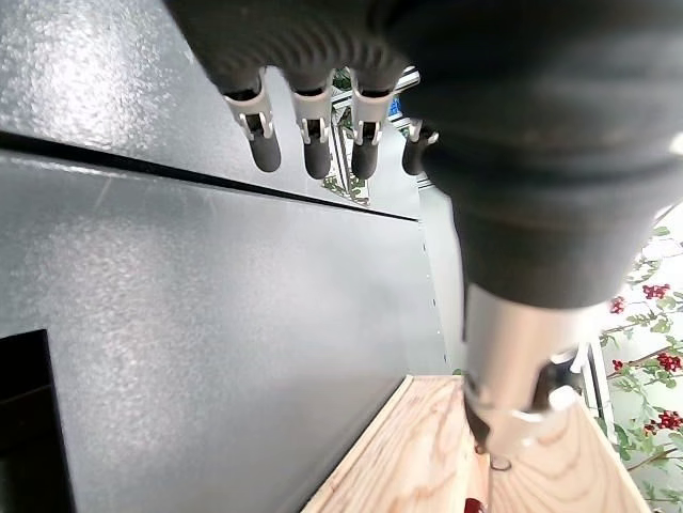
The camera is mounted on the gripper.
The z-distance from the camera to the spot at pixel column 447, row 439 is 261 mm.
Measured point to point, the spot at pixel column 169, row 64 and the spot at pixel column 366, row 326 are 249 mm apart.
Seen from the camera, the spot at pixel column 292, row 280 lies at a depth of 229 mm.
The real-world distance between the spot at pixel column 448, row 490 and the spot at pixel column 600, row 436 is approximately 123 mm.
